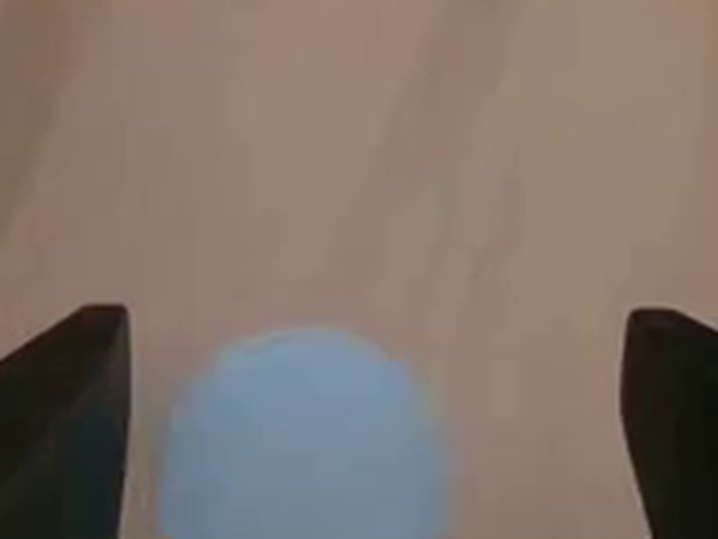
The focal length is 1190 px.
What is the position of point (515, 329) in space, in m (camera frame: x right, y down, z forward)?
(0.022, 0.008, 0.176)

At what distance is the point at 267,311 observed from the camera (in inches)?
6.68

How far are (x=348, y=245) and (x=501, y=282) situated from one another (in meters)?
0.023

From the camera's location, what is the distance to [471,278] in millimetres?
176

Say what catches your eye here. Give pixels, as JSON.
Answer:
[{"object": "small white-capped bottle", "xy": [300, 478]}]

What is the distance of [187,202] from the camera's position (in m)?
0.171

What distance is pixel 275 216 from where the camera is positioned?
172mm

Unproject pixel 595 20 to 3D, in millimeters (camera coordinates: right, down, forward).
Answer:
(37, -40, 186)

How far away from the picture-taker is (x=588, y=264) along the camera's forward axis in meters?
0.179

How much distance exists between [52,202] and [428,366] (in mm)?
59

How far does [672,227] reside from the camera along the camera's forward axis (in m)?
0.182

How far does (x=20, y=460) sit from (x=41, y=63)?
10.9cm

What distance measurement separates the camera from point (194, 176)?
0.171 metres

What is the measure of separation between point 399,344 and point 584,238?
0.033m

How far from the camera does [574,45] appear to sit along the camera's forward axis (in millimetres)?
185
